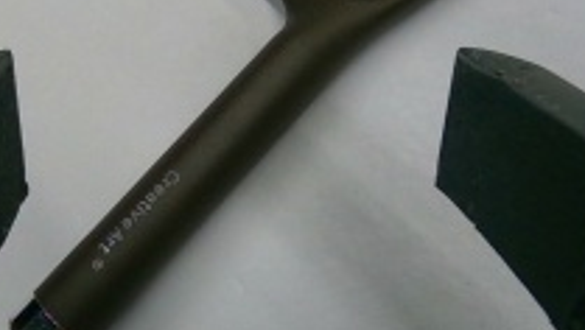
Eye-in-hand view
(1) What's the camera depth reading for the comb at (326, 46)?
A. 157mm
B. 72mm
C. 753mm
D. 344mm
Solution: A.
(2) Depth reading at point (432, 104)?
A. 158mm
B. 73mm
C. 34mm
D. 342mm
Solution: A.
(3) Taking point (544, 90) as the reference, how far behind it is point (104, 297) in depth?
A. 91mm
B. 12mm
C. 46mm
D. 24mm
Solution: C.
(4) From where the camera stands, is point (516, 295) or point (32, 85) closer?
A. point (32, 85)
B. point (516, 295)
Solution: B.
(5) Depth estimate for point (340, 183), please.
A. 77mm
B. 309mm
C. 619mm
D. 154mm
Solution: D.
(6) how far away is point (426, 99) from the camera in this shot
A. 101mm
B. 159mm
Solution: B.
